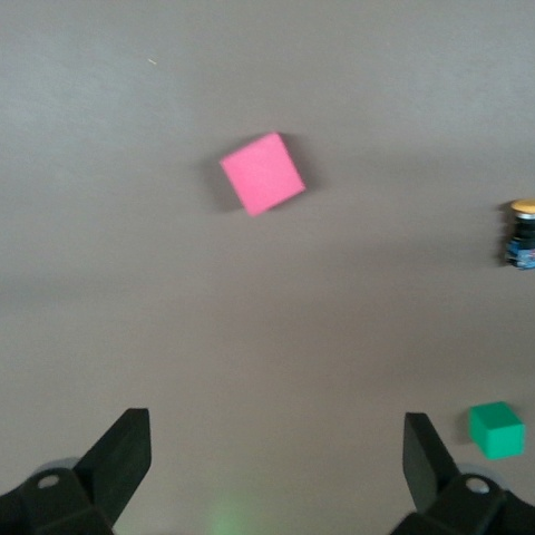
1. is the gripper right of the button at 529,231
Nope.
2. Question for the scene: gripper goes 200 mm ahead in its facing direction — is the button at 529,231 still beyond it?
Yep.
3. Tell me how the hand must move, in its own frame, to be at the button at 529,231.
268 mm right, 80 mm up and 336 mm forward.
